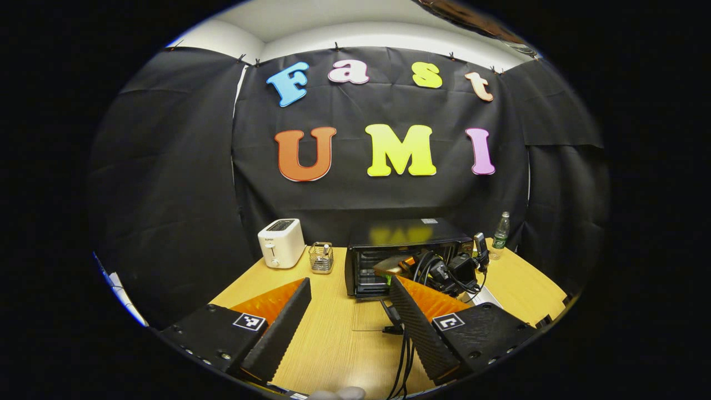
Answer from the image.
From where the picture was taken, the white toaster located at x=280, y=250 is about 570 mm away.
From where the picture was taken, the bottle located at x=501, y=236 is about 500 mm away.
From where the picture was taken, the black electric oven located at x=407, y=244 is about 403 mm away.
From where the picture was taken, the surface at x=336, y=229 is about 843 mm away.
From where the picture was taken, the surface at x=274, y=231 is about 576 mm away.
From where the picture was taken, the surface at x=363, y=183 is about 825 mm away.
